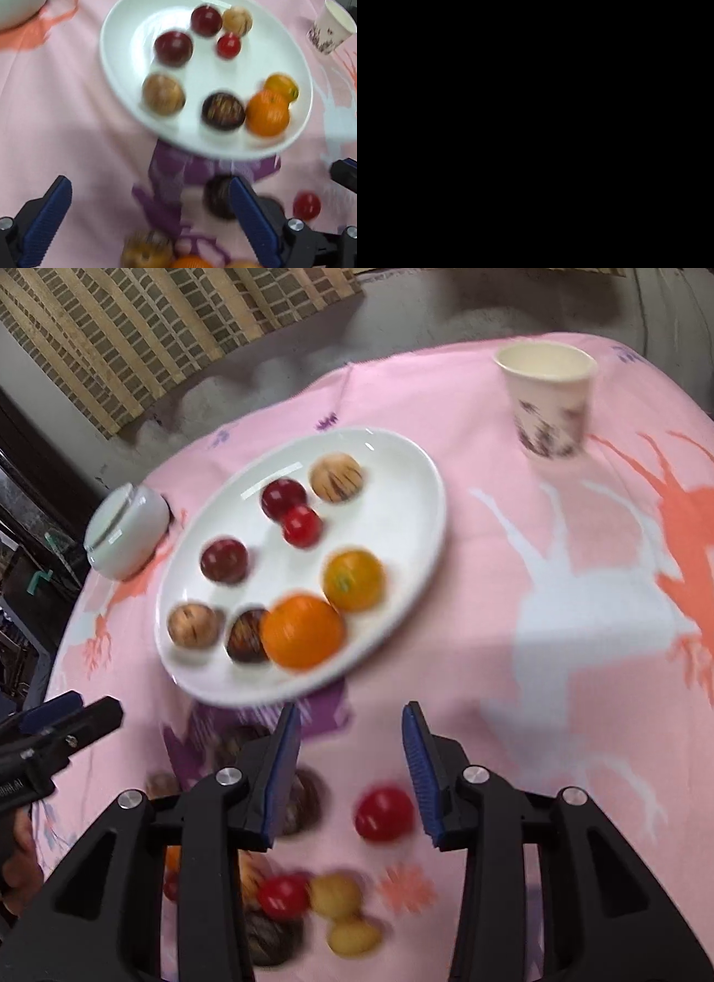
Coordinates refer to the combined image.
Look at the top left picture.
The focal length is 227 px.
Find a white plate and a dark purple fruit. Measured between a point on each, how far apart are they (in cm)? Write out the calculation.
White plate: pixel (113, 66), depth: about 20.9 cm
Dark purple fruit: pixel (223, 111), depth: about 20.1 cm
Offset in the image plane: about 11.1 cm
Depth offset = 20.9 - 20.1 = 0.8 cm
Distance = sqrt(offset in the image plane^2 + depth offset^2) = sqrt(11.1^2 + 0.8^2) = 11.1 cm
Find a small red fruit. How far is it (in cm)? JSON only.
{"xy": [228, 45], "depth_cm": 24.3}
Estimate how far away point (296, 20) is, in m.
0.320
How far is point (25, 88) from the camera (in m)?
0.214
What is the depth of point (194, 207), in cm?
18.7
